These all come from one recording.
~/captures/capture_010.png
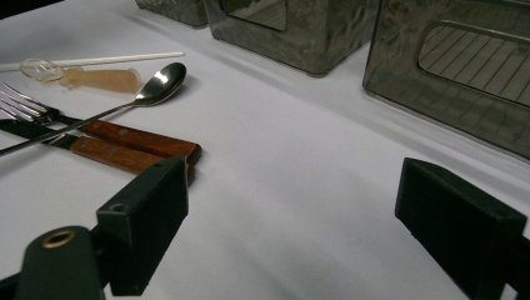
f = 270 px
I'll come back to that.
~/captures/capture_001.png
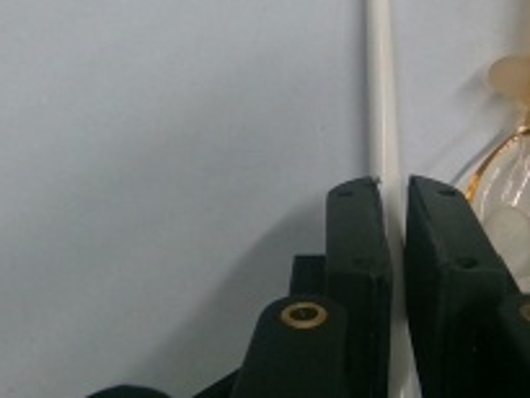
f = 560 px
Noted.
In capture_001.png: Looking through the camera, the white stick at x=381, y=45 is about 13.0 cm away.
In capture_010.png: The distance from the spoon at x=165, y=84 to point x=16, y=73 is 20.0 cm.
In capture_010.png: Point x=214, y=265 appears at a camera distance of 13.2 cm.
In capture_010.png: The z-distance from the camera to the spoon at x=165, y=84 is 22.5 cm.
